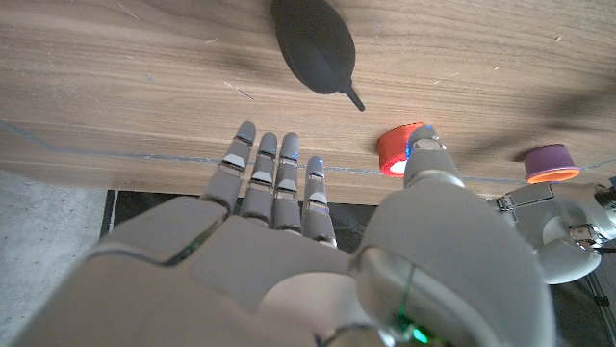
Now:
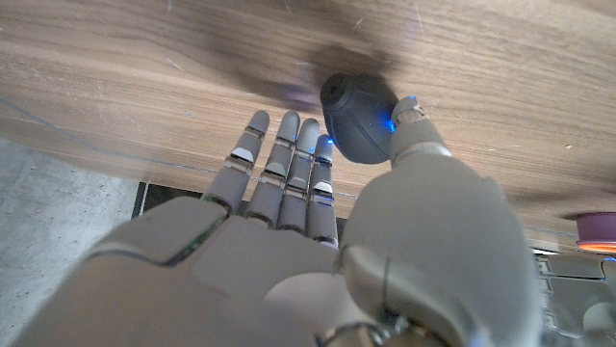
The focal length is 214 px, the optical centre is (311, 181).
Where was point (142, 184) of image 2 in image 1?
[111, 193]
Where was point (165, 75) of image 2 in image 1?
[119, 28]
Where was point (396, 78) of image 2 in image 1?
[338, 3]
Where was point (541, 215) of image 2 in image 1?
[495, 160]
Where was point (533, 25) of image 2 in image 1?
out of view
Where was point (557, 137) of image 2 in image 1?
[485, 58]
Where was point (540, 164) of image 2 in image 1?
[479, 94]
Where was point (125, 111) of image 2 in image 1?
[81, 85]
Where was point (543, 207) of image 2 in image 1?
[494, 150]
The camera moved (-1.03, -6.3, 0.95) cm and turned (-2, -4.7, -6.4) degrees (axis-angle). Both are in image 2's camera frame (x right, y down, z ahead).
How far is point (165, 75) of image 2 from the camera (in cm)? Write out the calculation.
In image 1: (119, 28)
Lens distortion: small, but non-square pixels can throw off triangulation
Estimated depth ≈ 18.6 cm
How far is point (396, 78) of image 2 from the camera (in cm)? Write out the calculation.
In image 1: (338, 3)
Lens distortion: small, but non-square pixels can throw off triangulation
Estimated depth ≈ 15.1 cm
